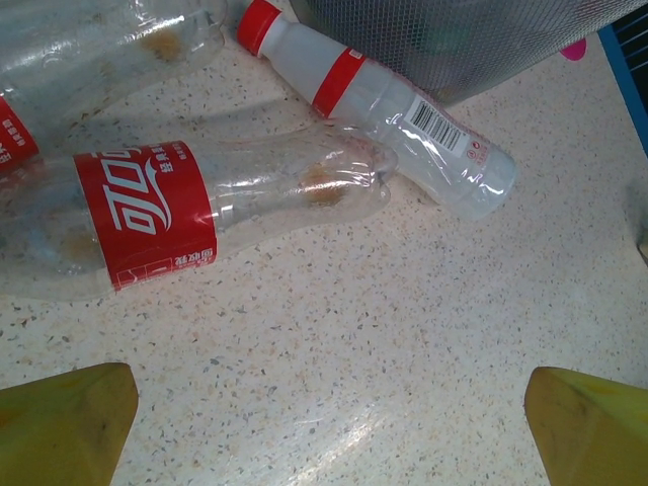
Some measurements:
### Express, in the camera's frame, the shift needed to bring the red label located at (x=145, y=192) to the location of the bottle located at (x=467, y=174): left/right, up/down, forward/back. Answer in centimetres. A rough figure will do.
16cm to the right, 2cm up, 9cm forward

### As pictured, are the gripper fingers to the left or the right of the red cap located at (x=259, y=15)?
right

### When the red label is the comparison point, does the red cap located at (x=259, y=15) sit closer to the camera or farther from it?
farther

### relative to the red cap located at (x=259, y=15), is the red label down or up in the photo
down

